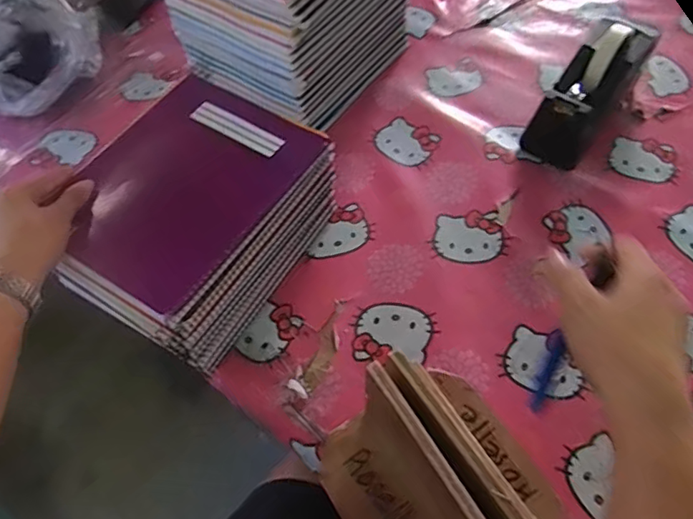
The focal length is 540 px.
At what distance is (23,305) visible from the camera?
45.6cm

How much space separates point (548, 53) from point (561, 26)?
67 millimetres

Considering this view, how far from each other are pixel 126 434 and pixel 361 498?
99.1 centimetres

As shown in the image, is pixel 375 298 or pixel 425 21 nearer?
pixel 375 298

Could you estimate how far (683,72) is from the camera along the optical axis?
0.760 m

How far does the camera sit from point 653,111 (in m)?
0.720

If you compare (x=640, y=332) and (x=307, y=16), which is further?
(x=307, y=16)

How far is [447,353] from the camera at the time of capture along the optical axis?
0.564m

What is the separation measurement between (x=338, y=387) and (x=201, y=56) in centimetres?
46.6

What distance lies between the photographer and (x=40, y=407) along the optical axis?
1.277m

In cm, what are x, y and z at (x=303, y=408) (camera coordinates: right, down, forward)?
(-4.3, 14.9, 54.0)

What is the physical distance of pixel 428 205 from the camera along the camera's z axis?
667 mm

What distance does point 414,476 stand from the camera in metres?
0.489

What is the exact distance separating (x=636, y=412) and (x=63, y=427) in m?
1.328

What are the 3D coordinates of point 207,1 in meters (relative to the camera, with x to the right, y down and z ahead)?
(-0.164, -0.304, 0.637)

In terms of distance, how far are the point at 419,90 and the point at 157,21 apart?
17.73 inches

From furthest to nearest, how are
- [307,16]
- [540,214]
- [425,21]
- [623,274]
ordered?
[425,21] > [540,214] > [307,16] > [623,274]

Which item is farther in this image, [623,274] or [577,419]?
[577,419]

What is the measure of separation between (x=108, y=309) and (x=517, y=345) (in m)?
0.414

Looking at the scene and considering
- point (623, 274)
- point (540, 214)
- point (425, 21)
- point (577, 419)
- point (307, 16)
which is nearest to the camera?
point (623, 274)

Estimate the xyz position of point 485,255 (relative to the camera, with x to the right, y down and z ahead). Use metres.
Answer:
(0.160, -0.005, 0.626)

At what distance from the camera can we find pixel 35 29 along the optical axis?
2.513 ft

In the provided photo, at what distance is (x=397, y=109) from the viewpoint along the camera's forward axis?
2.449ft
